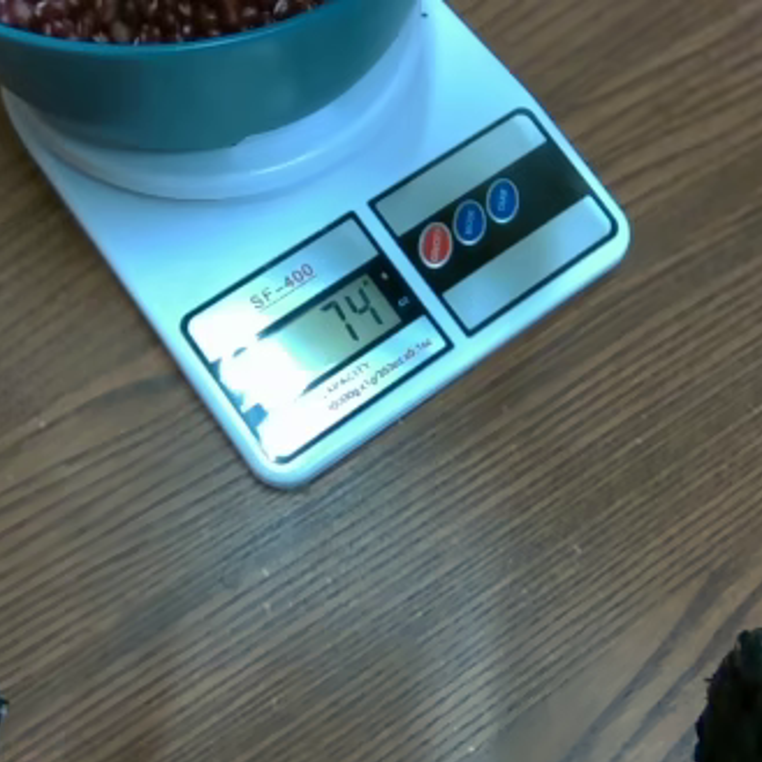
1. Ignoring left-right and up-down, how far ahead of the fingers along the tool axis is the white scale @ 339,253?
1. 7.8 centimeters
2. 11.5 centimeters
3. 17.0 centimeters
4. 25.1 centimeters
3. 17.0 centimeters
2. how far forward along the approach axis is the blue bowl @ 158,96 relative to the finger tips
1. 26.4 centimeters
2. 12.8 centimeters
2. 12.8 centimeters
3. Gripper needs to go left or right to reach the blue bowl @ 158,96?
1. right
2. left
2. left
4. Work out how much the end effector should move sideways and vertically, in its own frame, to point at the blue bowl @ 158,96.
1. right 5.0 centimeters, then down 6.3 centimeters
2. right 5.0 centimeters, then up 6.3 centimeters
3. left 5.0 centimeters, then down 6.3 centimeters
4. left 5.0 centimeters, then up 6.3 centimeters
4. left 5.0 centimeters, then up 6.3 centimeters
